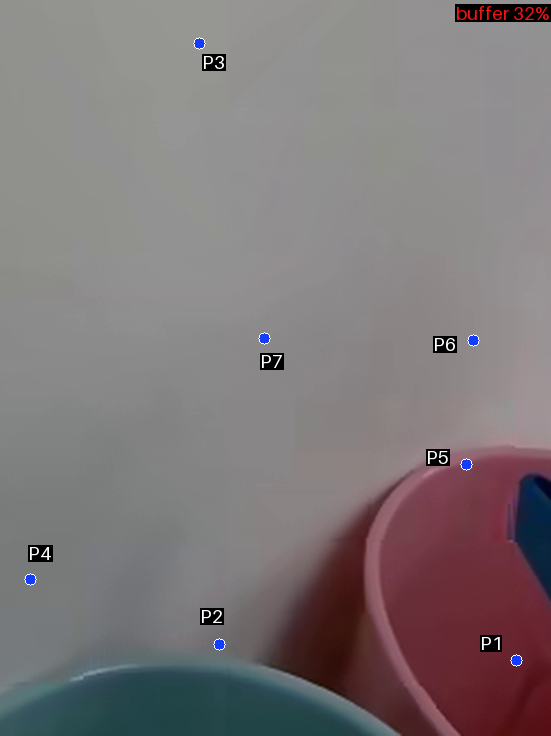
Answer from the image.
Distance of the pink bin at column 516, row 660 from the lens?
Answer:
40.2 centimeters
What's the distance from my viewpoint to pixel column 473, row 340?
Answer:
33.1 centimeters
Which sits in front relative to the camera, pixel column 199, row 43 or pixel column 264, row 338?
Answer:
pixel column 199, row 43
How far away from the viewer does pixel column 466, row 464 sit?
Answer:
35.4 centimeters
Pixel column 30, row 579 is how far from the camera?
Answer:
22.6 centimeters
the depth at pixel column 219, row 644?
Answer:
30.1 centimeters
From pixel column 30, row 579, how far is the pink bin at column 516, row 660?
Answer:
25.0 centimeters
